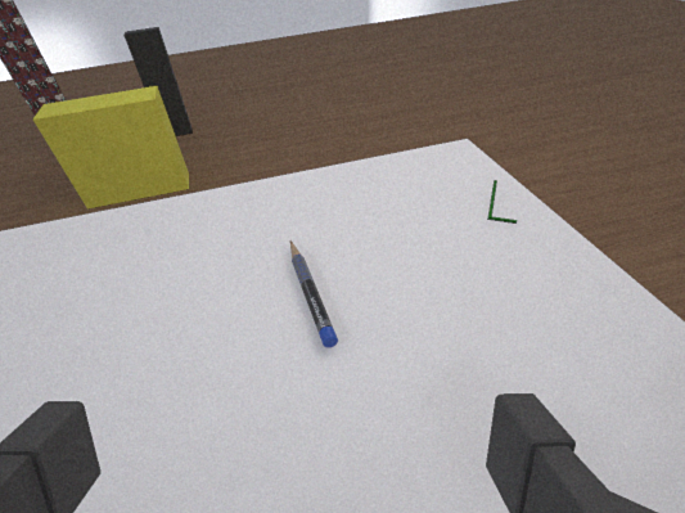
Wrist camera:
to point at the hex key @ (491, 207) how must the gripper move in left right and up down
Answer:
15.6 cm to the right and 2.5 cm up.
Which way to pixel (612, 319) from the tool tip, left or right?
Answer:
Right.
In the approach direction, what's the distance between the fingertips and the pencil @ (314, 300)?
Answer:
17.1 cm.
Please tell me how far I should go up or down in the gripper's own frame to center on pixel (297, 491).
Answer:
9.1 cm down.
How far must the end effector move forward until its tips are level with the hex key @ (491, 207)?
Answer:
26.2 cm.
